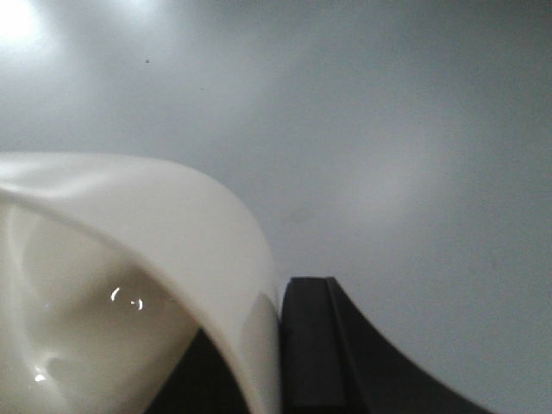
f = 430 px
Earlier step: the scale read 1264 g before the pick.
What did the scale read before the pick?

The scale read 1264 g.

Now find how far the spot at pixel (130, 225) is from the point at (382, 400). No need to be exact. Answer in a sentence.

Going straight from the point at (382, 400) to the spot at pixel (130, 225) covers 6in.

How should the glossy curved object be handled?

Gently, without squeezing hard

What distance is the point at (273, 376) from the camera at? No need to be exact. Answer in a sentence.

The point at (273, 376) has a depth from the camera of 3in.

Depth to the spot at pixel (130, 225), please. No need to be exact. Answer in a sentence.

From the viewpoint of this photo, the spot at pixel (130, 225) is 7in away.

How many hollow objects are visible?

One

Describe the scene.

A glossy white, hollow object with a rounded edge fills the lower left, very close to the camera. A dark part, probably of the gripper, is at the bottom. Behind them is a plain grey surface with soft light reflections.

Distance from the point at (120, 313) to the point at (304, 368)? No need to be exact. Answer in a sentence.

The 3D distance between the point at (304, 368) and the point at (120, 313) comes to 4in.

